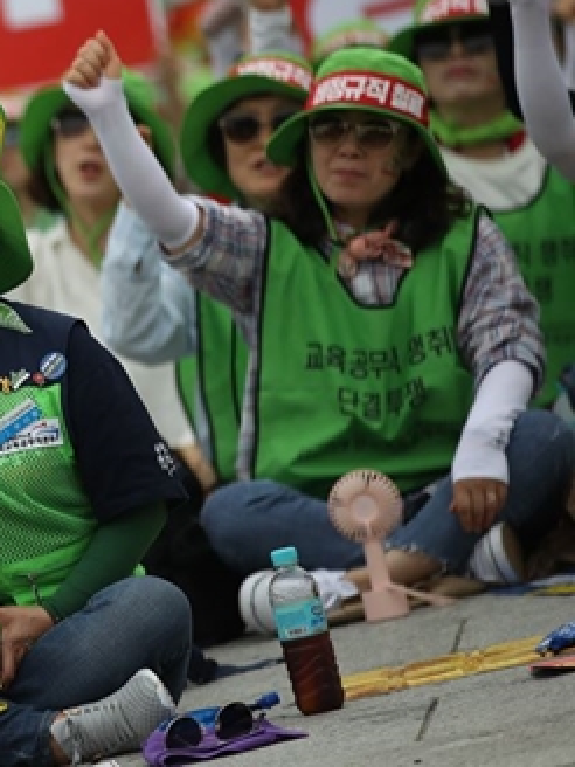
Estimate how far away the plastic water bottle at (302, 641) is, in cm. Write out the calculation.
Opposite edges: (283, 546), (322, 713)
True size ~ 38.1 cm
Size in the image = sqrt((322 - 283)**2 + (713 - 546)**2) = 171 px
Focal length ~ 5580 px
Depth = focal length * true size / size in the image = 5580 * 38.1 / 171 = 1243.3 cm
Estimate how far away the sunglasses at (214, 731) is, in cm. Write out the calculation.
Opposite edges: (160, 744), (262, 720)
True size ~ 22.3 cm
Size in the image = sqrt((262 - 160)**2 + (744 - 720)**2) = 105 px
Depth = focal length * true size / size in the image = 5580 * 22.3 / 105 = 1185.1 cm
